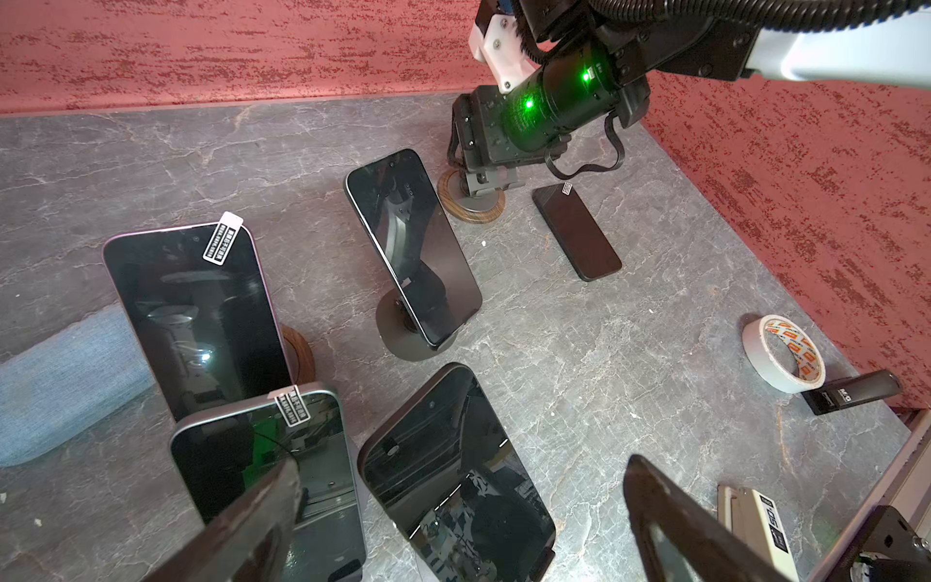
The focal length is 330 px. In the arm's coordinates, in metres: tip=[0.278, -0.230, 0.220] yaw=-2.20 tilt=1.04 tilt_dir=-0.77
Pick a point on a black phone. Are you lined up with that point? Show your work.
Black phone: pixel (454, 478)
Spot straight below the gripper: (422, 490)
Offset right in the image ≈ 0.018 m
Offset up in the image ≈ 0.004 m
Image right, in the arm's axes = (cos(yaw), sin(yaw)) = (cos(-2.20), sin(-2.20)) = (-0.589, -0.808)
Image up, in the arm's axes = (-sin(yaw), cos(yaw)) = (0.808, -0.589)
Move = offset right · image right + offset up · image up = 0.018 · (-0.589, -0.808) + 0.004 · (0.808, -0.589) = (-0.007, -0.017) m
Target = tip + move = (0.278, -0.230) + (-0.007, -0.017) = (0.271, -0.247) m
Distance to move = √((-0.007)² + (-0.017)²) = 0.018 m
Lined up (within 0.02 m)? 0.018 < 0.02, so yes
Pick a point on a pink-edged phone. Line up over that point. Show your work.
Pink-edged phone: pixel (197, 323)
Spot straight below the gripper: (422, 490)
Offset right in the image ≈ -0.140 m
Offset up in the image ≈ 0.085 m
Image right, in the arm's axes = (cos(yaw), sin(yaw)) = (cos(-2.20), sin(-2.20)) = (-0.589, -0.808)
Image up, in the arm's axes = (-sin(yaw), cos(yaw)) = (0.808, -0.589)
Move = offset right · image right + offset up · image up = -0.140 · (-0.589, -0.808) + 0.085 · (0.808, -0.589) = (0.151, 0.063) m
Target = tip + move = (0.278, -0.230) + (0.151, 0.063) = (0.429, -0.167) m
Distance to move = √(0.151² + 0.063²) = 0.164 m
Lined up before moving (within 0.02 m)? 0.164 ≥ 0.02, so no
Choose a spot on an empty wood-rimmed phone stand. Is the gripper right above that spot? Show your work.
Empty wood-rimmed phone stand: pixel (473, 207)
Spot straight below the gripper: (422, 490)
Offset right in the image ≈ 0.066 m
Offset up in the image ≈ 0.302 m
Image right, in the arm's axes = (cos(yaw), sin(yaw)) = (cos(-2.20), sin(-2.20)) = (-0.589, -0.808)
Image up, in the arm's axes = (-sin(yaw), cos(yaw)) = (0.808, -0.589)
Move = offset right · image right + offset up · image up = 0.066 · (-0.589, -0.808) + 0.302 · (0.808, -0.589) = (0.205, -0.231) m
Target = tip + move = (0.278, -0.230) + (0.205, -0.231) = (0.483, -0.461) m
Distance to move = √(0.205² + (-0.231)²) = 0.309 m
Lined up (within 0.02 m)? 0.309 ≥ 0.02, so no
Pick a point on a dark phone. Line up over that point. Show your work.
Dark phone: pixel (413, 241)
Spot straight below the gripper: (422, 490)
Offset right in the image ≈ -0.012 m
Offset up in the image ≈ 0.166 m
Image right, in the arm's axes = (cos(yaw), sin(yaw)) = (cos(-2.20), sin(-2.20)) = (-0.589, -0.808)
Image up, in the arm's axes = (-sin(yaw), cos(yaw)) = (0.808, -0.589)
Move = offset right · image right + offset up · image up = -0.012 · (-0.589, -0.808) + 0.166 · (0.808, -0.589) = (0.141, -0.088) m
Target = tip + move = (0.278, -0.230) + (0.141, -0.088) = (0.419, -0.318) m
Distance to move = √(0.141² + (-0.088)²) = 0.166 m
Lined up before moving (within 0.02 m)? 0.166 ≥ 0.02, so no
